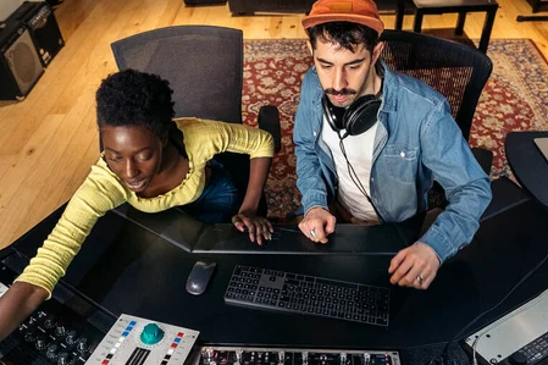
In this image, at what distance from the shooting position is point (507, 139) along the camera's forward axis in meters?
1.73

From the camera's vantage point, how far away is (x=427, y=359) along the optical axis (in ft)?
3.19

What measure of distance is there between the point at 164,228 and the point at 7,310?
0.39 meters

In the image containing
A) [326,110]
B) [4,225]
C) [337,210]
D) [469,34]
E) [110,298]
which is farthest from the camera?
[469,34]

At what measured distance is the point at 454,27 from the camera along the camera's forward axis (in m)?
3.82

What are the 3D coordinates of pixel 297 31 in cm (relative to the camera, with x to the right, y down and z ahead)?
(19, -123, 384)

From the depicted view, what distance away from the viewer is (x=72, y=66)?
3.63m

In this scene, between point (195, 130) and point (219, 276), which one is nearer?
point (219, 276)

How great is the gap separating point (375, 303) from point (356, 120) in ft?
1.64

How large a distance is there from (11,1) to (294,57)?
2.15 m

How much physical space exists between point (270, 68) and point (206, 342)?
261 centimetres

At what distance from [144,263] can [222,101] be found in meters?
0.76

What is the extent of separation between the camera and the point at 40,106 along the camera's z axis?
3.24m

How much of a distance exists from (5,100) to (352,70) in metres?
2.92

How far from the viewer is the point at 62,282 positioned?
1.15 m

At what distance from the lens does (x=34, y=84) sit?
3450mm

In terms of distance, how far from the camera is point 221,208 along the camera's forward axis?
5.22ft

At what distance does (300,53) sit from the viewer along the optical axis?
11.6 feet

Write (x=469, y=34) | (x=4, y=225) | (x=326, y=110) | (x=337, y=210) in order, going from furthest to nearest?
(x=469, y=34) > (x=4, y=225) > (x=337, y=210) > (x=326, y=110)

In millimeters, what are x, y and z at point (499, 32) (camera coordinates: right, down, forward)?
(1781, -1184, 3679)

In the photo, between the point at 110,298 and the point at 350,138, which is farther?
the point at 350,138

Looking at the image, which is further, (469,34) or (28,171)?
(469,34)

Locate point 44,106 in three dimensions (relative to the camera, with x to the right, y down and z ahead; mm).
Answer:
(-1543, -511, 3241)
